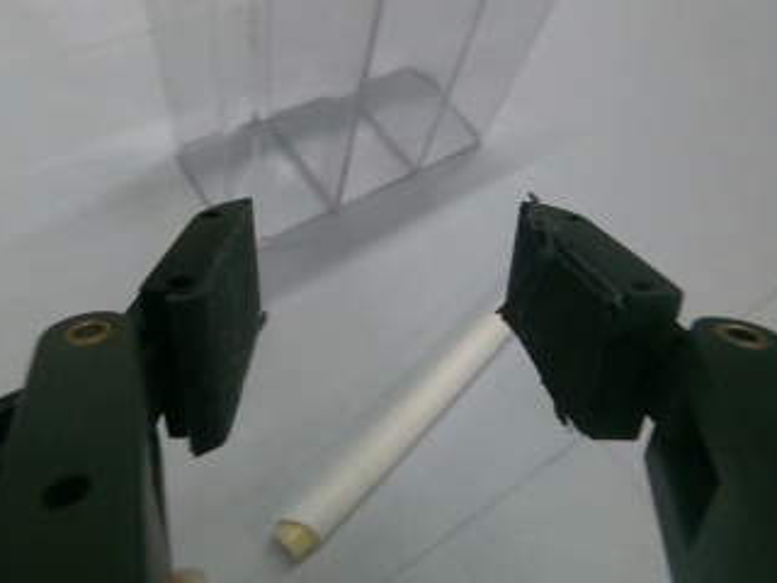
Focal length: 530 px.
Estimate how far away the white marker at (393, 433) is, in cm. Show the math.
Real size ≈ 1.3 cm
Opposite edges: (378, 419), (408, 448)
Apparent size = √((408 − 378)² + (448 − 419)²) = 42 px
Distance from the camera = focal length × real size ÷ apparent size = 530 × 1.3 ÷ 42 = 16.4 cm
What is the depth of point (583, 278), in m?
0.085
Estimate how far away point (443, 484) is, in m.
0.165
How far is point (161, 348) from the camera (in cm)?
8.2
